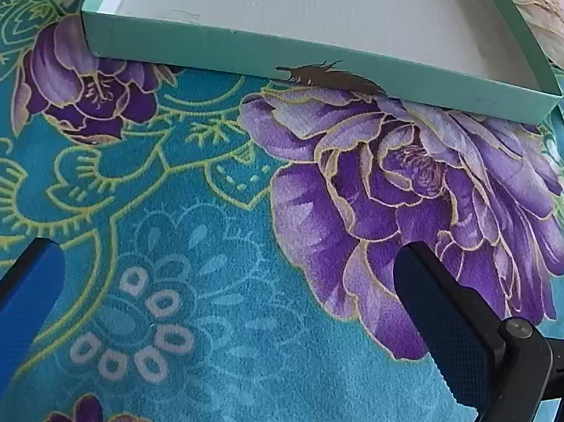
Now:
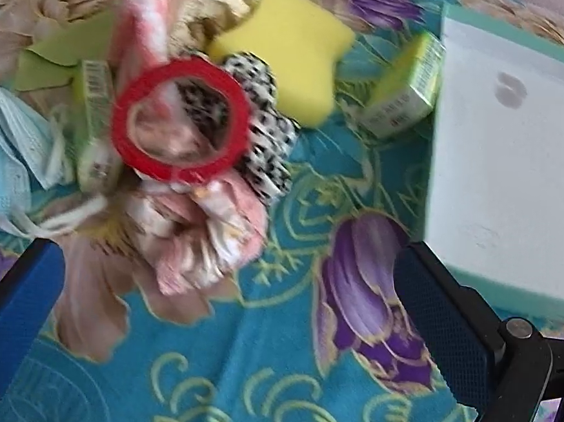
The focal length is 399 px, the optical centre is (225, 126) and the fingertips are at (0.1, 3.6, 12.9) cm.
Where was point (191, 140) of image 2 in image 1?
out of view
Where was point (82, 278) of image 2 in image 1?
out of view
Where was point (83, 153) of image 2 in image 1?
out of view
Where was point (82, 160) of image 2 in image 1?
out of view
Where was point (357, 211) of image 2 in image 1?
[60, 17]
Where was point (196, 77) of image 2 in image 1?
out of view
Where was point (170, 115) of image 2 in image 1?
out of view
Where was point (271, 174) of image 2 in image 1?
out of view
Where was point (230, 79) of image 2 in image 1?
out of view
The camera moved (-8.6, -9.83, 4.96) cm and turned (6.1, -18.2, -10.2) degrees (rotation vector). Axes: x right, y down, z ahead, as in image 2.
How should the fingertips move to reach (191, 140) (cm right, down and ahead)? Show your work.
Same point in image 1: out of view, so can't triangulate
Depth by eye ≈ 17.1 cm
Right of the camera = (x - centre x) * depth / focal length = (191 - 225) * 17.1 / 399 = -1.5 cm
Down from the camera = (y - centre y) * depth / focal length = (140 - 126) * 17.1 / 399 = 0.6 cm
From the fingertips = (right, down, depth) - fingertips = (-1.5, 0.6, 17.1) - (0.1, 3.6, 12.9) = (-1.6, -3.0, 4.2) cm
Between the fingers? no
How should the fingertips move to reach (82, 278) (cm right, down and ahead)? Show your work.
Same point in image 1: out of view, so can't triangulate
Depth by eye ≈ 17.8 cm
Right of the camera ≈ -7.1 cm
Down from the camera ≈ 7.5 cm
From the fingertips = (right, down, depth) - fingertips = (-7.1, 7.5, 17.8) - (0.1, 3.6, 12.9) = (-7.2, 3.9, 4.9) cm
Between the fingers? no
